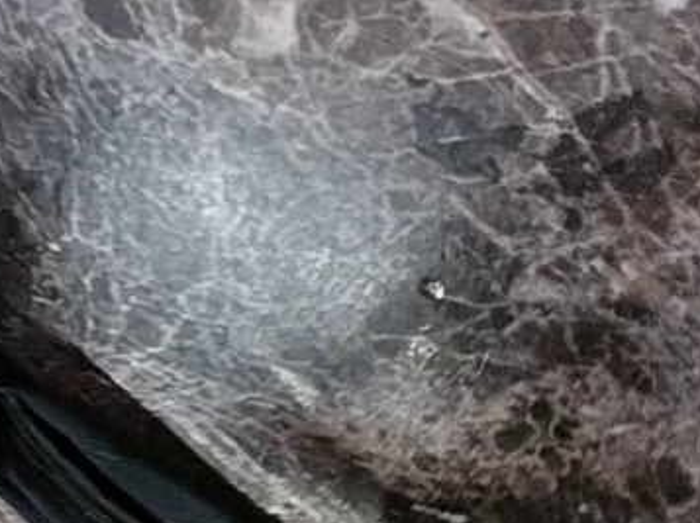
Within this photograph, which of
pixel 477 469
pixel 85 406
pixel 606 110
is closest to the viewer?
pixel 606 110

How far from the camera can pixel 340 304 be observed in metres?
0.091

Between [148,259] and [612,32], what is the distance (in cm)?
7.6

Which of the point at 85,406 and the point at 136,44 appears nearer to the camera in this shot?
the point at 136,44

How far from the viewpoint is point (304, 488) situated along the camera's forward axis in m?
0.105

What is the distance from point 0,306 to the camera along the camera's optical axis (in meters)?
0.127

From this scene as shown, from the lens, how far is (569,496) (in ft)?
0.282

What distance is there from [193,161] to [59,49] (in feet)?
0.104

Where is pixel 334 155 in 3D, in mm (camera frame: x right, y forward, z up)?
(-2, 84, 13)

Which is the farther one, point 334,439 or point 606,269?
point 334,439

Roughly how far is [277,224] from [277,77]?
2.0cm

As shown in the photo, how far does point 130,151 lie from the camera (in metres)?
0.098

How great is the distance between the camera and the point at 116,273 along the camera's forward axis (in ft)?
0.354

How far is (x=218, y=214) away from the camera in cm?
9.5

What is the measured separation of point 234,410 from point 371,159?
0.049 meters

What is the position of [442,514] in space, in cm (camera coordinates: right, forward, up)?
(1.5, 9.6, -3.8)

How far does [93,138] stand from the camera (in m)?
0.101

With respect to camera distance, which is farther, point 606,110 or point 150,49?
point 150,49

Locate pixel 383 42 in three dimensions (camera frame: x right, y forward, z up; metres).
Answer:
(0.004, 0.077, 0.026)

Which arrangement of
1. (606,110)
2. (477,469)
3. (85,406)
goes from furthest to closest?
(85,406) → (477,469) → (606,110)

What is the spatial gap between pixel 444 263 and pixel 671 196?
2.9 centimetres

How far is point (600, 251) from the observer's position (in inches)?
2.93

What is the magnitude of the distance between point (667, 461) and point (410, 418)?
0.118 feet
